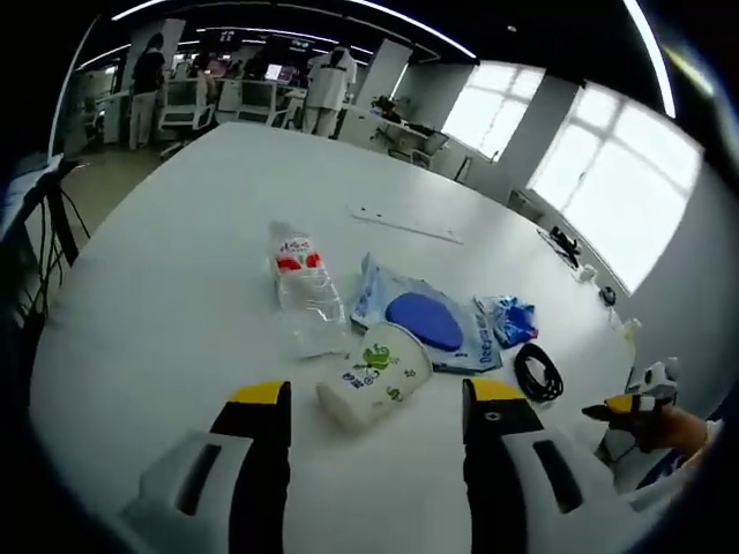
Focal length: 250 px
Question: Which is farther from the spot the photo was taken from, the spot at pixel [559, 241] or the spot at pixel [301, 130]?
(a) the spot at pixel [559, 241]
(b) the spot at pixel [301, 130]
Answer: b

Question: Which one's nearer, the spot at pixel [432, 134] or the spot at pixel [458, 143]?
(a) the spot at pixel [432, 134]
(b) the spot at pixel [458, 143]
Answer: a

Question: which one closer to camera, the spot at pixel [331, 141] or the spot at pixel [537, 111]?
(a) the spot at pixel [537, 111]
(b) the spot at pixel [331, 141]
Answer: b

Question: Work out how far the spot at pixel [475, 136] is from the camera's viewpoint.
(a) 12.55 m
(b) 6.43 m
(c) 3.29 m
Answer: c

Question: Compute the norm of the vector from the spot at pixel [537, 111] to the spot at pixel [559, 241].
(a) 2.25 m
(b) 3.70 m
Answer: a

